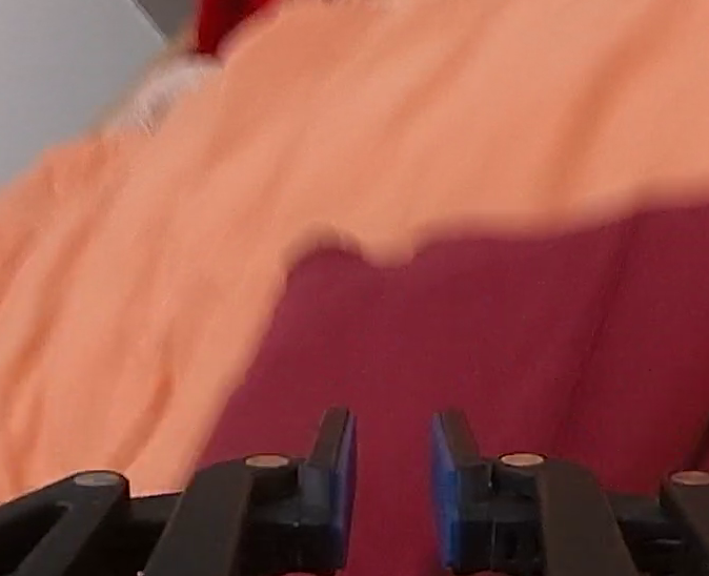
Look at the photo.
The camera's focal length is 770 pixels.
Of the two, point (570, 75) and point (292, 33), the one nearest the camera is point (570, 75).
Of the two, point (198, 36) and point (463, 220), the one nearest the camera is point (463, 220).
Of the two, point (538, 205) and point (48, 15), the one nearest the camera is point (538, 205).
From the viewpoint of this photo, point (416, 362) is 0.253m away.
